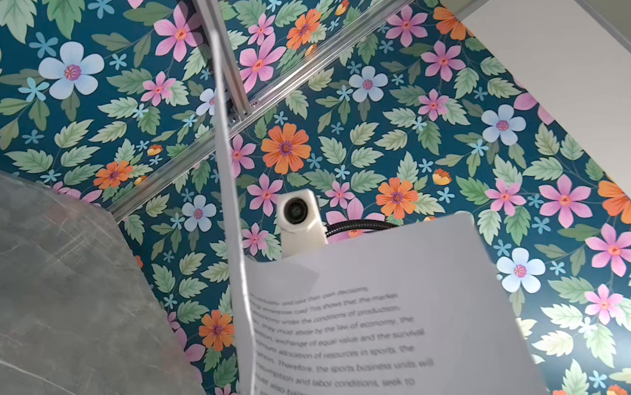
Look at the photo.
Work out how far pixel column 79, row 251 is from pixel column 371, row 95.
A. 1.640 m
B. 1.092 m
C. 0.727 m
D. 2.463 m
C. 0.727 m
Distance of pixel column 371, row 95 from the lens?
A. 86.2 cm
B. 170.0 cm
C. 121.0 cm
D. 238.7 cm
A. 86.2 cm
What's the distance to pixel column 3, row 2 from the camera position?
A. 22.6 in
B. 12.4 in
B. 12.4 in
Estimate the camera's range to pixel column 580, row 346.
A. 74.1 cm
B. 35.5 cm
A. 74.1 cm
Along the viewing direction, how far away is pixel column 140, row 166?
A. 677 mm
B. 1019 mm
A. 677 mm
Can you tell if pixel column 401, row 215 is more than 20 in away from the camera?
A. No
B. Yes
B. Yes
